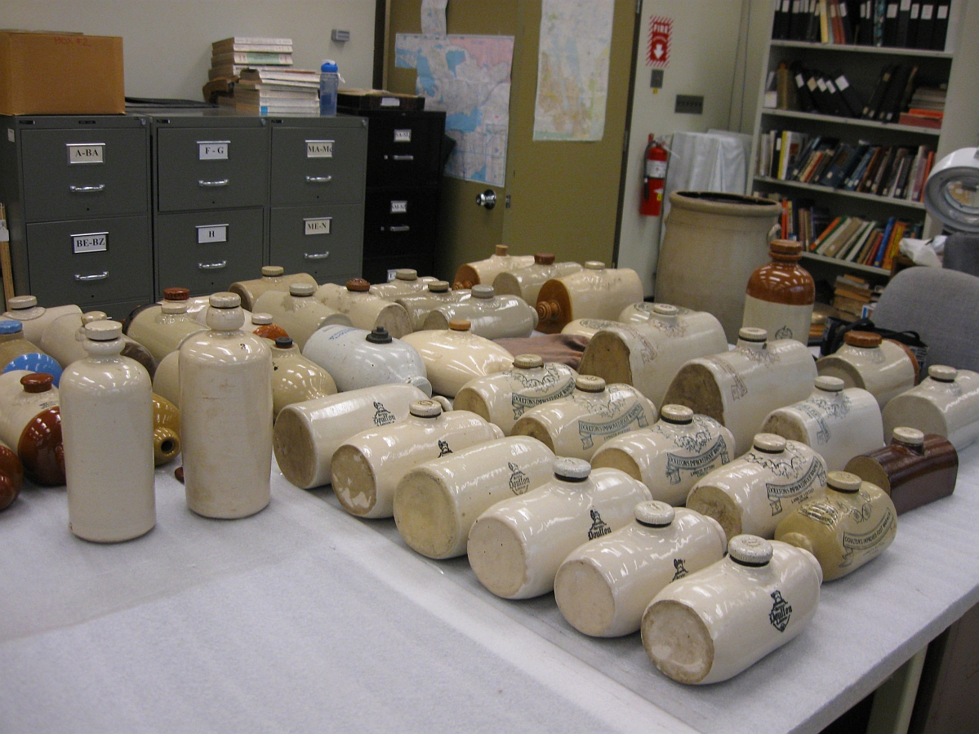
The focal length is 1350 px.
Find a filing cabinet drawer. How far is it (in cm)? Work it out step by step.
Position in the image: (90, 260)
Edges: (28, 264), (152, 256)
Apparent size = √((152 − 28)² + (264 − 256)²) = 124 px
True size ≈ 41.6 cm
Depth = focal length × true size ÷ apparent size = 1350 × 41.6 ÷ 124 = 452.9 cm
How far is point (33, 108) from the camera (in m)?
4.291
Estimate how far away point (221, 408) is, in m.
2.744
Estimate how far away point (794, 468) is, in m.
2.854
